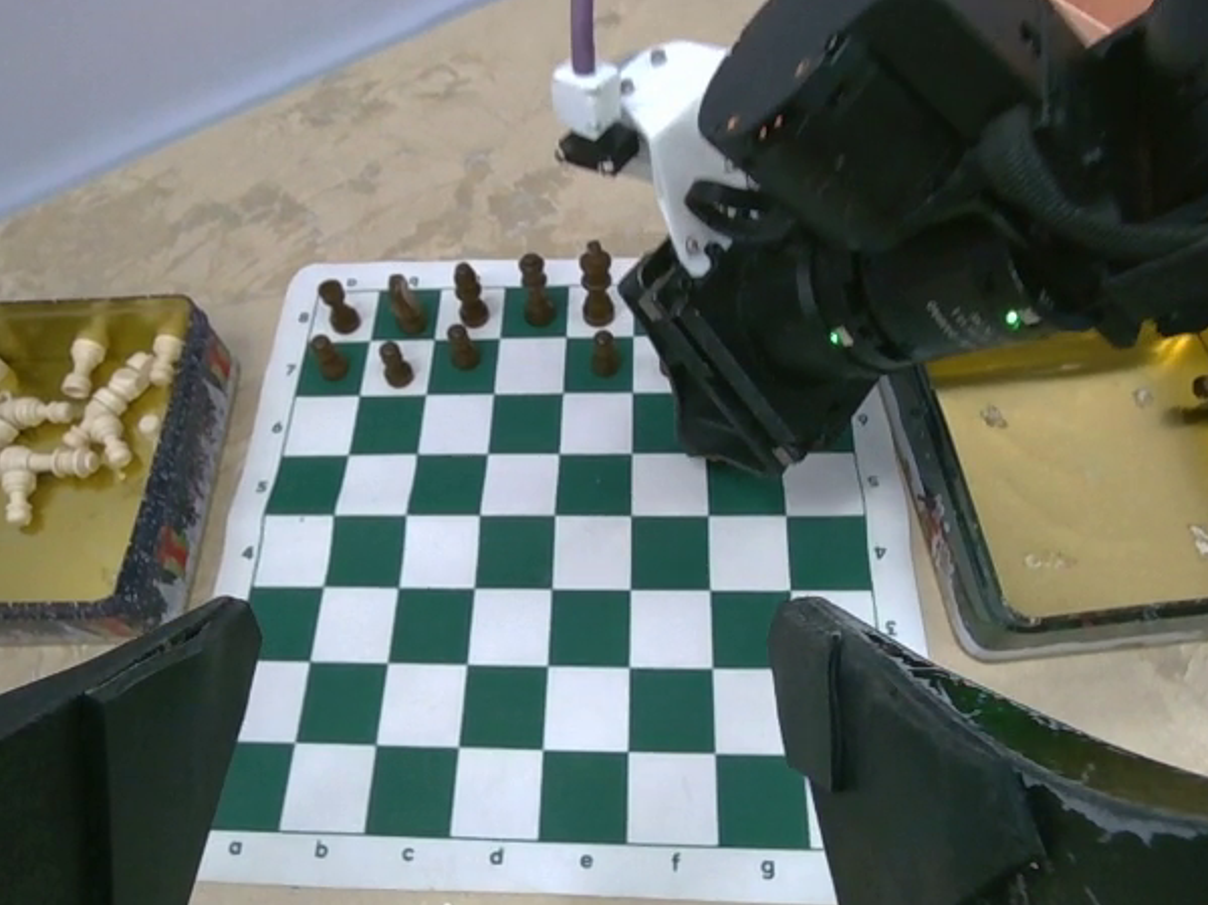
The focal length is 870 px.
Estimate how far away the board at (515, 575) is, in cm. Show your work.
Real size: about 33.1 cm
Opposite edges: (225, 564), (916, 592)
Size in pixels = sqrt((916 - 225)^2 + (592 - 564)^2) = 692 px
Depth = focal length * real size / size in pixels = 870 * 33.1 / 692 = 41.6 cm
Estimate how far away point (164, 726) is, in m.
0.110
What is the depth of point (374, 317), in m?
0.496
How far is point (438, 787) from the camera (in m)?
0.371
